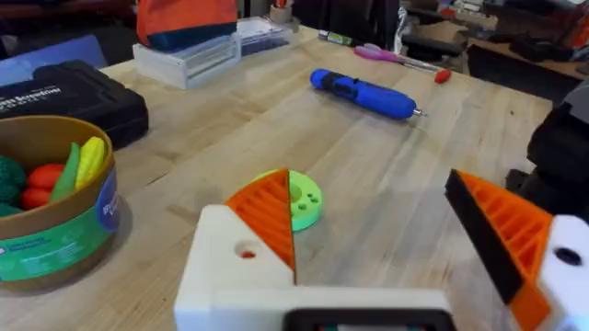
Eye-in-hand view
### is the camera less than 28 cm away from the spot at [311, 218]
no

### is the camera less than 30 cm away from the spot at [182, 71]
no

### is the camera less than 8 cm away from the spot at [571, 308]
no

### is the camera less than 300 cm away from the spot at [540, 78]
yes

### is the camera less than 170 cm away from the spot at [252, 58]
yes

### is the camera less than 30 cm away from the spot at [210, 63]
no

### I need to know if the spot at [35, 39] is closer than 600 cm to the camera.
yes

